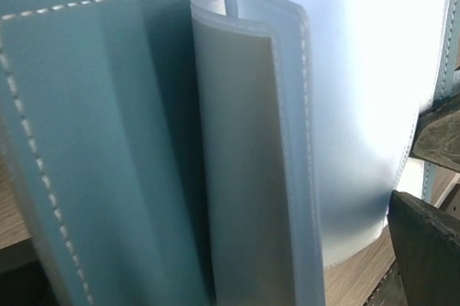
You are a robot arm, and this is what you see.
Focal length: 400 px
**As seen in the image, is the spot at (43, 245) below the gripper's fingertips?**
Yes.

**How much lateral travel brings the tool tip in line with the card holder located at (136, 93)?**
Should be 2.3 cm left.

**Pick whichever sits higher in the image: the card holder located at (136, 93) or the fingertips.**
In the image, the card holder located at (136, 93) appears higher than the fingertips.

